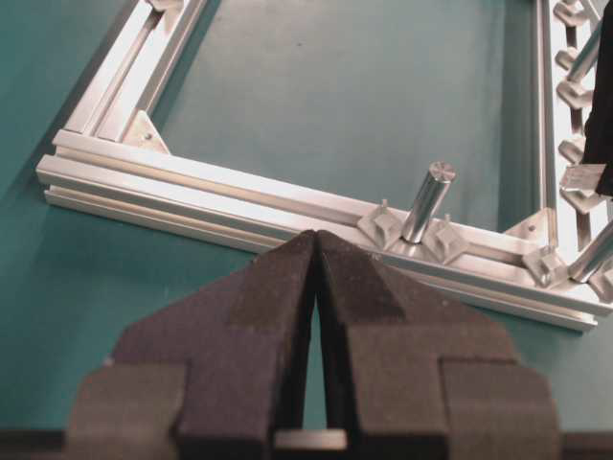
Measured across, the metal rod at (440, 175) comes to 0.4 in.
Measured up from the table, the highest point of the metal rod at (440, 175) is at 3.2 in.
